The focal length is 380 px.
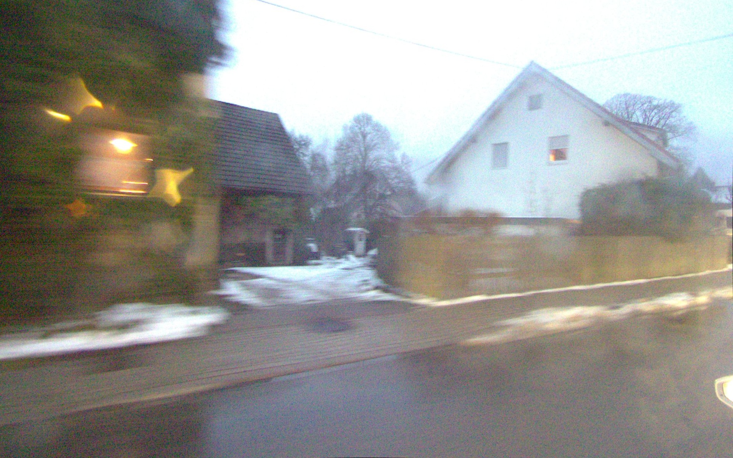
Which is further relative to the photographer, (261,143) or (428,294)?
(261,143)

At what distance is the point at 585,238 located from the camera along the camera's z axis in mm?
9531

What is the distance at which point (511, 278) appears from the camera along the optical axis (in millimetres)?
8094

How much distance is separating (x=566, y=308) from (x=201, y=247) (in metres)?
6.49

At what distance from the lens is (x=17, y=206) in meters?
4.71

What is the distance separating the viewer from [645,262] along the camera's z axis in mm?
11218

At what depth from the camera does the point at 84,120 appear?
5549 millimetres

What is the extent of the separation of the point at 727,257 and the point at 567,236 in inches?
470

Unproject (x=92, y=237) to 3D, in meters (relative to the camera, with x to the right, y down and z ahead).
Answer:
(-4.12, 0.09, 5.60)

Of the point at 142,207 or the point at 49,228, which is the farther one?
the point at 142,207

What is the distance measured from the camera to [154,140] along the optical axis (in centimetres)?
620

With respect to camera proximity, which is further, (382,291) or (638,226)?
(638,226)

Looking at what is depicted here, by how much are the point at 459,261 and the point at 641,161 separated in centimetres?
1287

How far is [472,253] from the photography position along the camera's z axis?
755 cm

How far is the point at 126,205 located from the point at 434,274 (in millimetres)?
5303

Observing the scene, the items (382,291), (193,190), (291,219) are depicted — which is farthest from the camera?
(291,219)

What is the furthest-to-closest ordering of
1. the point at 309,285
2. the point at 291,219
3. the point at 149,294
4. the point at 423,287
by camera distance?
1. the point at 291,219
2. the point at 309,285
3. the point at 423,287
4. the point at 149,294

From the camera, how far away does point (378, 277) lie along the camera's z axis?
9929 mm

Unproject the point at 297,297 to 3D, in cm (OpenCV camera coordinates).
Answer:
(-179, 158, 942)

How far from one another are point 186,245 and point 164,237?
1.40 ft

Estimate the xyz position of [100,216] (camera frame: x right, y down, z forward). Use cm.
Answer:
(-406, -22, 567)

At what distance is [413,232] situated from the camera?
8.00 metres

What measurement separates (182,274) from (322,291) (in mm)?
4275
